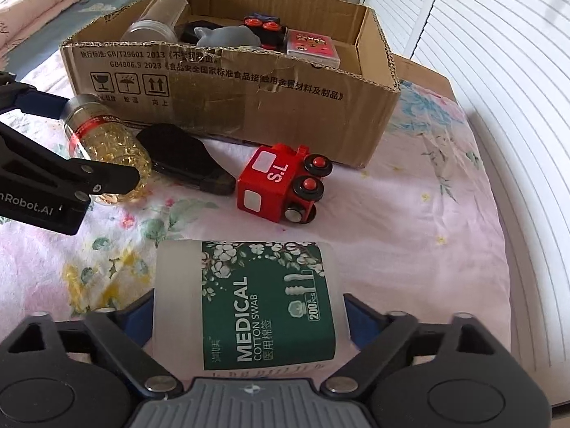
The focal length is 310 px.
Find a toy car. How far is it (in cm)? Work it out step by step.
Location: (279, 184)
Endpoints: (246, 167), (322, 196)
Size in the image = sqrt((322 - 246)^2 + (196 - 167)^2) = 81 px
Real size ≈ 4.9 cm
Distance = focal length * real size / size in the image = 310 * 4.9 / 81 = 18.8 cm
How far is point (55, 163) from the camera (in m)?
0.117
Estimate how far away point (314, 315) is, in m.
0.113
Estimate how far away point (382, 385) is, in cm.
5.3
